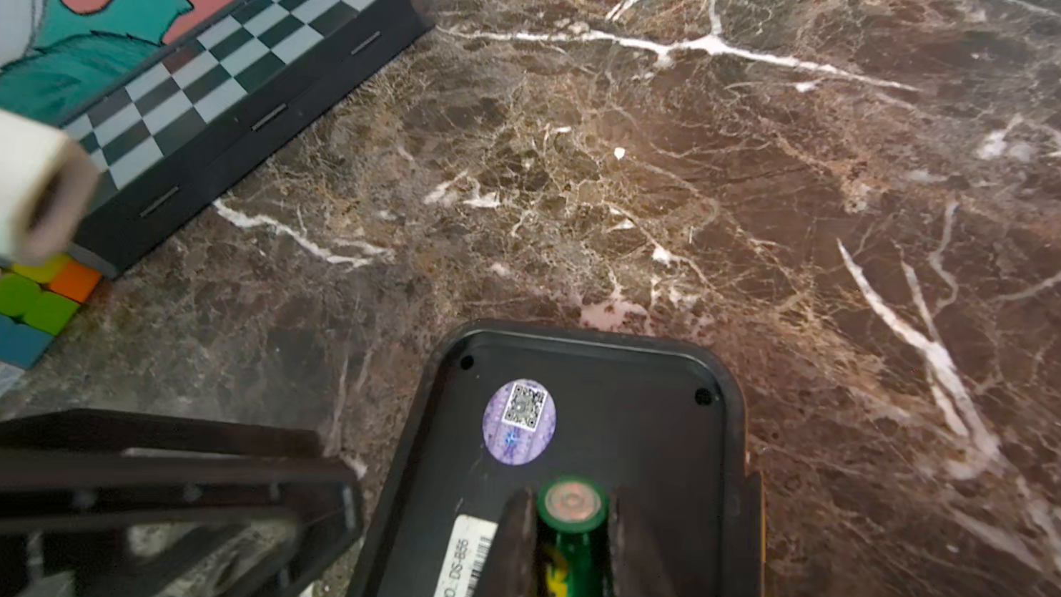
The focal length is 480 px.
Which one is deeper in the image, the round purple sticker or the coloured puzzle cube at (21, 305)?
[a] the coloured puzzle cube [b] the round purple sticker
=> [a]
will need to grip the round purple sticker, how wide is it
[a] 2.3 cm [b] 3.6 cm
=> [a]
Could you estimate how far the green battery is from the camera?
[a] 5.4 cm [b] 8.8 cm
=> [b]
